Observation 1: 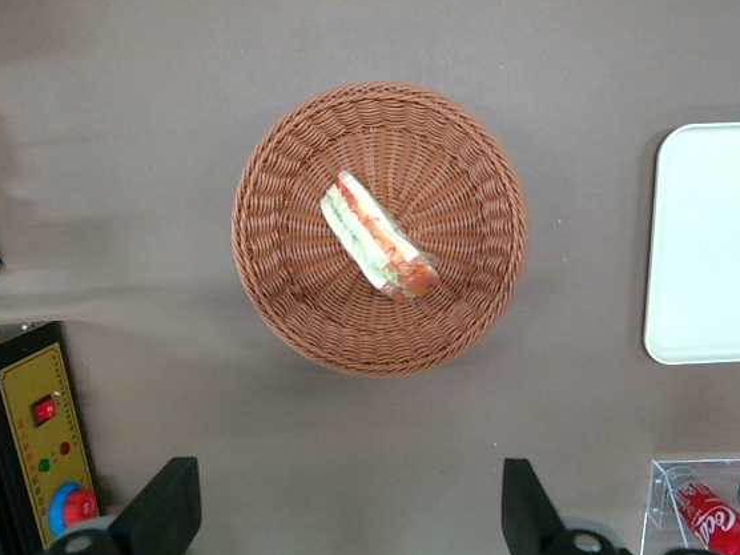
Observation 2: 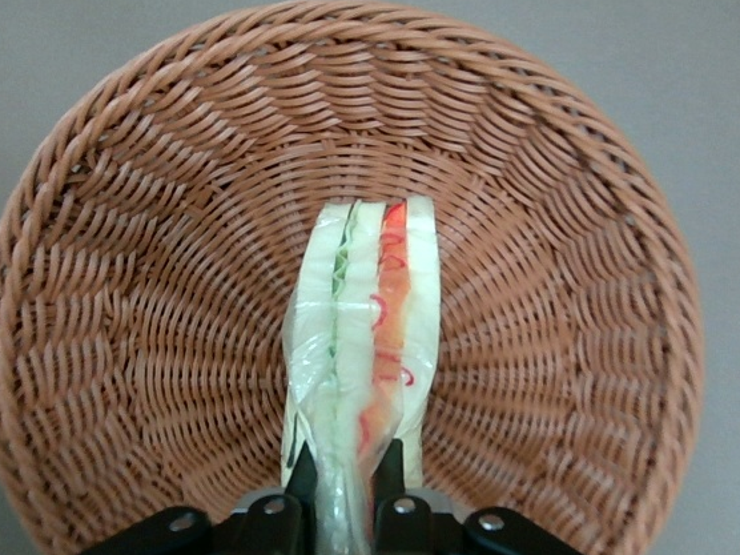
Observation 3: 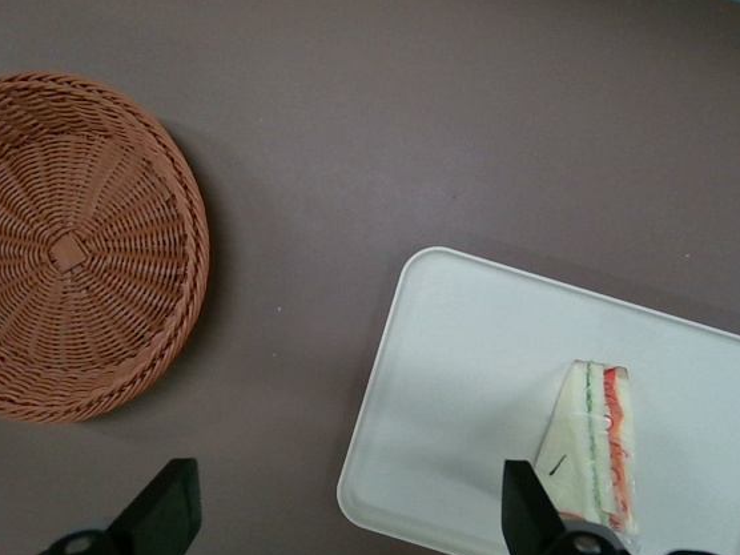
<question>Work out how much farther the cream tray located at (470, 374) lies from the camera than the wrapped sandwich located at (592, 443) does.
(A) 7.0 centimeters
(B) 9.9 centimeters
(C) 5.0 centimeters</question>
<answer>A</answer>
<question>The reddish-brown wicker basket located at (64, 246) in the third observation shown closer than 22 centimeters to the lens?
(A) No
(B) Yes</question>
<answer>A</answer>
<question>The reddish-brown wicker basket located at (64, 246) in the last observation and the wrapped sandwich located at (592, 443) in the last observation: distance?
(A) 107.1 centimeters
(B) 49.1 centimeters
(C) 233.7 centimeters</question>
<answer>B</answer>
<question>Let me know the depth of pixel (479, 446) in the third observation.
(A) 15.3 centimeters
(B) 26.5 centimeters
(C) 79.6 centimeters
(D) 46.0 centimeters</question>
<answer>D</answer>
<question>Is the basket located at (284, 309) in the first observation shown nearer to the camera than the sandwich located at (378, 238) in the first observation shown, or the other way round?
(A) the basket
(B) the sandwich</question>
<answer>B</answer>
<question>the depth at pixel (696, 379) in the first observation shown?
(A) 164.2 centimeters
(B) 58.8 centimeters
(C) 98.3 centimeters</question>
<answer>B</answer>
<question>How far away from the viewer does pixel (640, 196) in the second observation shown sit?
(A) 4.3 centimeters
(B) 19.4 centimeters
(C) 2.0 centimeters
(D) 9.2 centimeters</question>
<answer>B</answer>
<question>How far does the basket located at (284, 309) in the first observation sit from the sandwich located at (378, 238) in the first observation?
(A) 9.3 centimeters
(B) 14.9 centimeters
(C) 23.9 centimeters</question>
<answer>B</answer>
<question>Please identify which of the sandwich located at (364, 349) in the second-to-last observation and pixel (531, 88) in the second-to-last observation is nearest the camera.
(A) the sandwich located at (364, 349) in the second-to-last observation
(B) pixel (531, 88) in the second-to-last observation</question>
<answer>A</answer>
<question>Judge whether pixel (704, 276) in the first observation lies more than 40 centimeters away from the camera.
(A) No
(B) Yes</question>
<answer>B</answer>
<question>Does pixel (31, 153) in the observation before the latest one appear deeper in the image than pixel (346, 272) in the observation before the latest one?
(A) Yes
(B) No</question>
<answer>A</answer>
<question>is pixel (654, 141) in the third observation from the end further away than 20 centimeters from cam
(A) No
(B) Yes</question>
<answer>B</answer>
